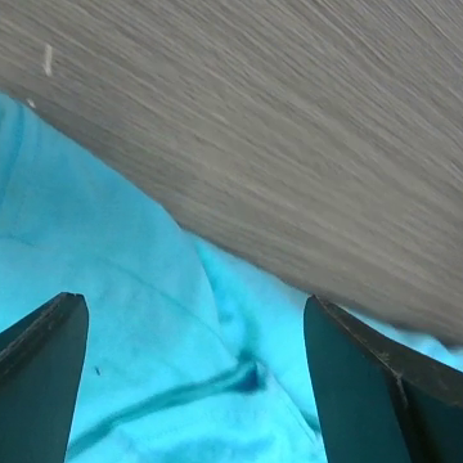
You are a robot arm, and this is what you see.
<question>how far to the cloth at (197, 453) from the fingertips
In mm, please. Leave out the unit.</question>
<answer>105</answer>
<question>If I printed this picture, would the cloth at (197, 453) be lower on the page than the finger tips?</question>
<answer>yes</answer>
